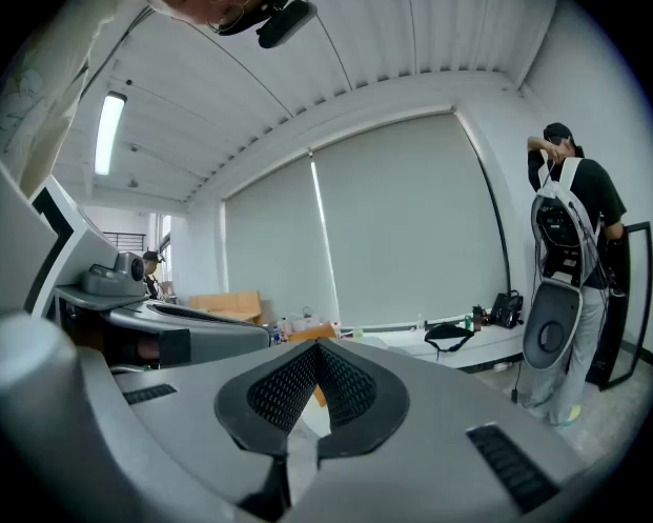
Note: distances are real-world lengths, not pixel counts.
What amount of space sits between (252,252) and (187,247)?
166.6 centimetres

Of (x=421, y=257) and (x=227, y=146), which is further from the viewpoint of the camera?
(x=227, y=146)

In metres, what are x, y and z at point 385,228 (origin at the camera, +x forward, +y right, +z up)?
(1.491, 0.576, 0.317)

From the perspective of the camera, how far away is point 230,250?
2219 millimetres

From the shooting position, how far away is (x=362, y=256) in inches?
61.81

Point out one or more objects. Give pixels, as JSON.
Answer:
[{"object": "backpack", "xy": [567, 233]}]

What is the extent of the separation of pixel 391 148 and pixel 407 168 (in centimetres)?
29.9

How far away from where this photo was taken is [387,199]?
1.479m

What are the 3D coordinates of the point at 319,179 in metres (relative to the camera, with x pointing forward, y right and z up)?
(1.730, -0.082, 0.958)

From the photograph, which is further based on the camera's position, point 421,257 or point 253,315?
point 253,315

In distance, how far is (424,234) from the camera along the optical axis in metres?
1.368

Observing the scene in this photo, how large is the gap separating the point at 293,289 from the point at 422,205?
5.417 ft

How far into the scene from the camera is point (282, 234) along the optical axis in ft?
6.221

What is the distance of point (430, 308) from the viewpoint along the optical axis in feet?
4.402

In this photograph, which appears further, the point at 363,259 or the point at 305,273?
the point at 305,273

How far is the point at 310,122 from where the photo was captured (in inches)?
57.25

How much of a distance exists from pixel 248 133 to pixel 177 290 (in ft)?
10.967

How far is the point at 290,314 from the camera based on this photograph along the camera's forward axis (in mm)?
1876
